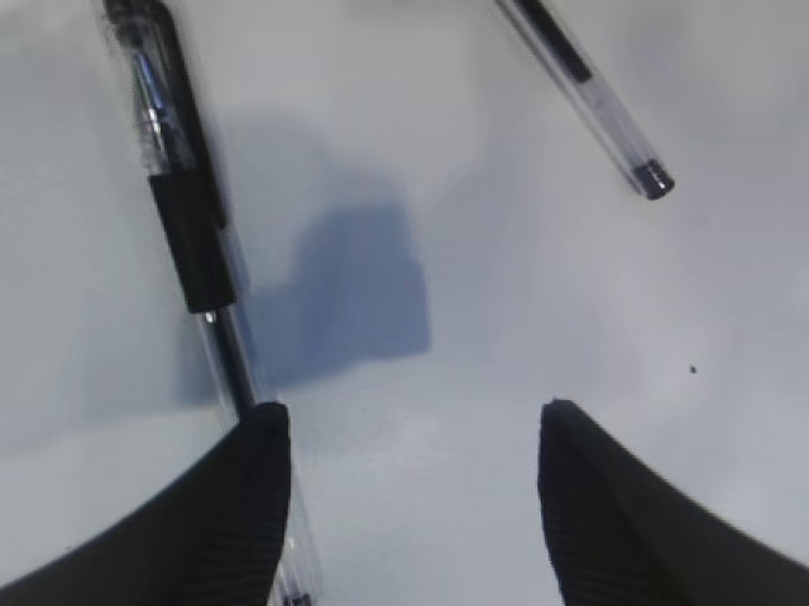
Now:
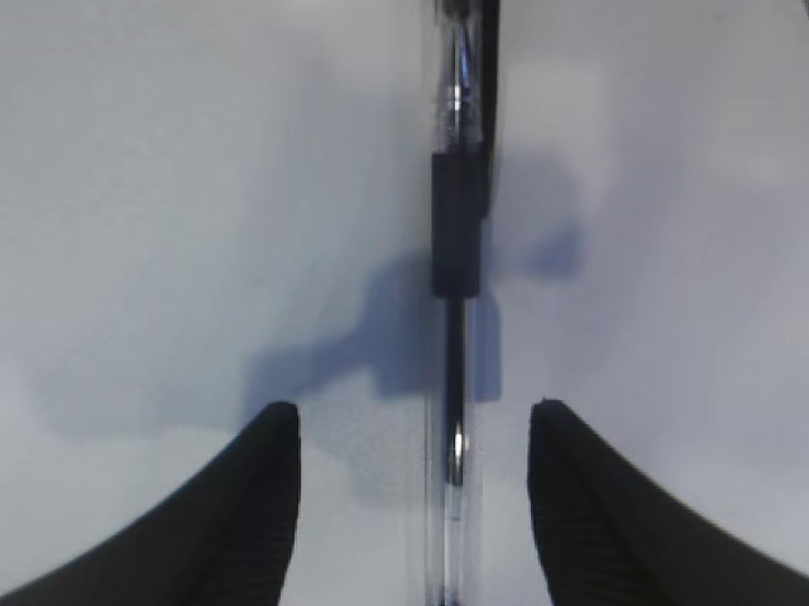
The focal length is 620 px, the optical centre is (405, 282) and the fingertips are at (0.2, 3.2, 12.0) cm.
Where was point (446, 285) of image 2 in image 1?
[199, 301]
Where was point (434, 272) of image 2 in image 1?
[184, 291]
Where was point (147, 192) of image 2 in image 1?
out of view
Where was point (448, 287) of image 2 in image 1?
[201, 302]
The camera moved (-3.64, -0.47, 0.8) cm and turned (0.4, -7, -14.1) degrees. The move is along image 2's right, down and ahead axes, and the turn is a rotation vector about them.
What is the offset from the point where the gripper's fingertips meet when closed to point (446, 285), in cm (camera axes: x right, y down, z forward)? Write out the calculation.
Match in image 1: (199, 301)
Lens distortion: small
Corrected for the turn = (199, 301) rotated by (-0.4, 7, 14.1) degrees = (280, 265)
Shift in x = 280 - 446 = -166 px
Pixels from centre = 280 - 405 = -125 px
Depth = (focal length * move right - pixels from centre * move ahead) / shift = (620 * (-3.64) - (-125) * 0.8) / (-166) = (-2256.8 - (-100)) / (-166) = -2156.8 / (-166) = 13.0 cm
Right of the camera = (x - centre x) * depth / focal length = (446 - 405) * 13.0 / 620 = 0.9 cm
Down from the camera = (y - centre y) * depth / focal length = (285 - 282) * 13.0 / 620 = 0.1 cm
From the fingertips = (right, down, depth) - fingertips = (0.9, 0.1, 13.0) - (0.2, 3.2, 12.0) = (0.7, -3.1, 1.0) cm
Between the fingers? no
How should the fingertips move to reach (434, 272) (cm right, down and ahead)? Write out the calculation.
Match in image 1: (184, 291)
Lens distortion: small
Corrected for the turn = (184, 291) rotated by (-0.4, 7, 14.1) degrees = (269, 252)
Shift in x = 269 - 434 = -165 px
Pixels from centre = 269 - 405 = -136 px
Depth = (focal length * move right - pixels from centre * move ahead) / shift = (620 * (-3.64) - (-136) * 0.8) / (-165) = (-2256.8 - (-108.8)) / (-165) = -2148 / (-165) = 13.0 cm
Right of the camera = (x - centre x) * depth / focal length = (434 - 405) * 13.0 / 620 = 0.6 cm
Down from the camera = (y - centre y) * depth / focal length = (272 - 282) * 13.0 / 620 = -0.2 cm
From the fingertips = (right, down, depth) - fingertips = (0.6, -0.2, 13.0) - (0.2, 3.2, 12.0) = (0.4, -3.4, 1.0) cm
Between the fingers? no
